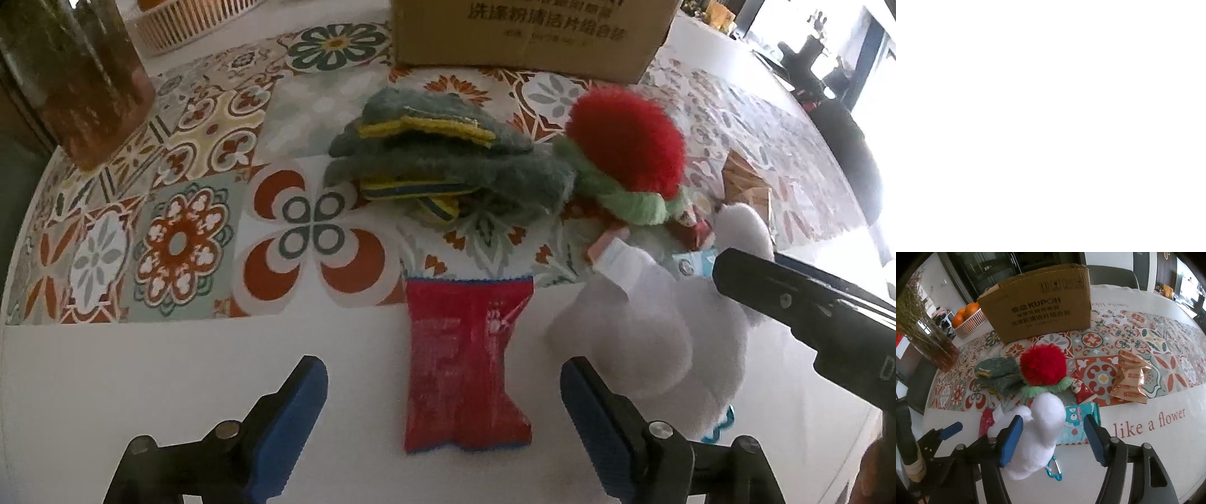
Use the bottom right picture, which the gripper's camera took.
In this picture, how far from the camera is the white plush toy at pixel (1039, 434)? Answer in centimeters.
11.4 cm

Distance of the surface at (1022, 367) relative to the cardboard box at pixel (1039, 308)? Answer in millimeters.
133 mm

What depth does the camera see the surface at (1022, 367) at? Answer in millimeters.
179 mm

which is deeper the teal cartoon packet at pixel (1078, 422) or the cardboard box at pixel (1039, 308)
The cardboard box

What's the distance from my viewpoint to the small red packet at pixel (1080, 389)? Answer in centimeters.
17.8 cm

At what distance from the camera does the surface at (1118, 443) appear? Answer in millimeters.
66 mm

